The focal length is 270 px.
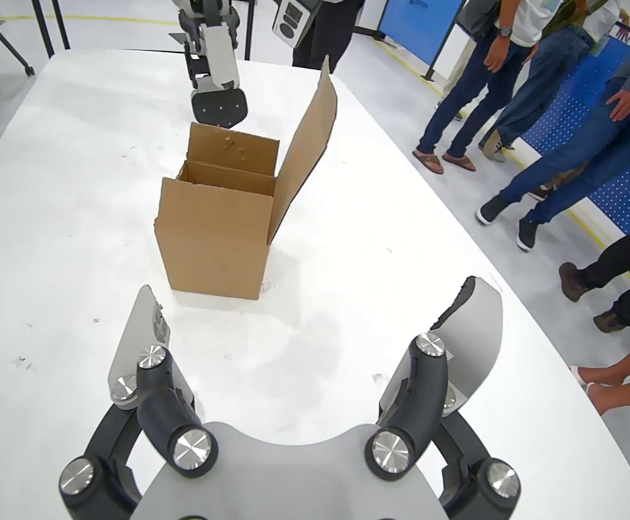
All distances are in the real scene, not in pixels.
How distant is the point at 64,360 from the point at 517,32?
6.527ft

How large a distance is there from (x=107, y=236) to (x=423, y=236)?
36.3 cm

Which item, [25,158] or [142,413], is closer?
[142,413]

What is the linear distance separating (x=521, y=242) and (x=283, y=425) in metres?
1.884

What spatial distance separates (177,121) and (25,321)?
0.323m

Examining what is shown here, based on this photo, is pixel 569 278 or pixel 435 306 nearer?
pixel 435 306

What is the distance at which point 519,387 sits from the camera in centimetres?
26.4

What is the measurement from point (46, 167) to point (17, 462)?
0.963 ft

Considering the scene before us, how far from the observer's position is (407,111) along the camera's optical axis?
2.455 meters

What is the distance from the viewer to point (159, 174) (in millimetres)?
321

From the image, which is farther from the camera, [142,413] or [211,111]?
[211,111]

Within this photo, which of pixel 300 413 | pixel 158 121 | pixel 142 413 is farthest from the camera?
pixel 158 121

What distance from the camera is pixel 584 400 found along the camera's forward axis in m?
0.272

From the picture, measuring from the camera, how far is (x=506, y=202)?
154.4 cm

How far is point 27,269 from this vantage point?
215 mm

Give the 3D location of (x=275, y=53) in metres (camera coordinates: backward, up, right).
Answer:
(-2.386, 1.815, -0.363)

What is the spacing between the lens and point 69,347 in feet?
0.621

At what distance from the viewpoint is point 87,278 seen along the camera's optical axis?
22.4 cm

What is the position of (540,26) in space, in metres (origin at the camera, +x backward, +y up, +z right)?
(-1.229, 1.124, 1.084)

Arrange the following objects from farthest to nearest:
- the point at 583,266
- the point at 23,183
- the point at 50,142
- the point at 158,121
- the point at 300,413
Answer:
1. the point at 583,266
2. the point at 158,121
3. the point at 50,142
4. the point at 23,183
5. the point at 300,413

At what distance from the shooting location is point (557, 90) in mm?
1820

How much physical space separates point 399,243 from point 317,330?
0.169 meters

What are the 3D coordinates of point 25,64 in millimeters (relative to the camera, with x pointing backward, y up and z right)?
(-1533, 1239, -1827)
